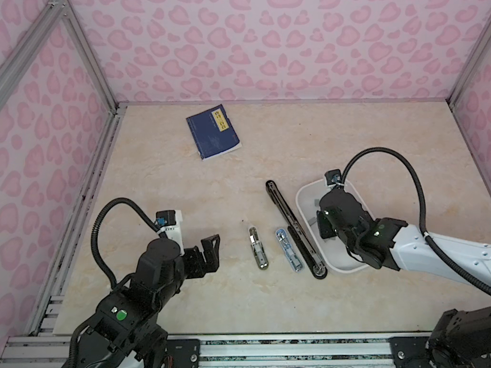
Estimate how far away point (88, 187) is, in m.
1.068
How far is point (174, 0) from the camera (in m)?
0.986
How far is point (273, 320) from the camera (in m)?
0.804
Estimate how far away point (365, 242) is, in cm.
63.1
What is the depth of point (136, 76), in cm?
118.5
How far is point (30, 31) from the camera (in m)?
0.844
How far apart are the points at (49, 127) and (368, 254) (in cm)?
84.6
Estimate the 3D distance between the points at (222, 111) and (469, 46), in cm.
80.3
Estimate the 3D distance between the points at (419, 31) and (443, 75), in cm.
21.7
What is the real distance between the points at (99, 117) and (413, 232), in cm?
103.6
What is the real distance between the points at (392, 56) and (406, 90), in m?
0.163
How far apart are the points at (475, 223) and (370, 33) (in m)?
0.601
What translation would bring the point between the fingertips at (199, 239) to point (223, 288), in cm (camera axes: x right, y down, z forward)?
4.9, 12.6, 3.6
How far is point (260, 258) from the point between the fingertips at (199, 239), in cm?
16.7
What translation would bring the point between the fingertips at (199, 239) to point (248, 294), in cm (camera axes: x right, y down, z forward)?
10.9, 13.8, 2.8
